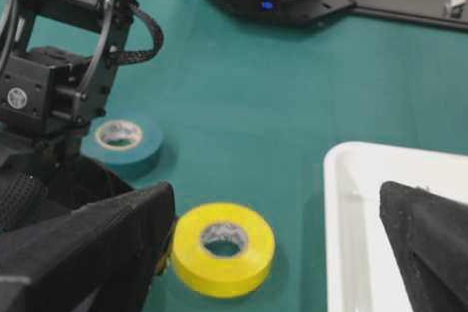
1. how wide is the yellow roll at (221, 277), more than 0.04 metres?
Yes
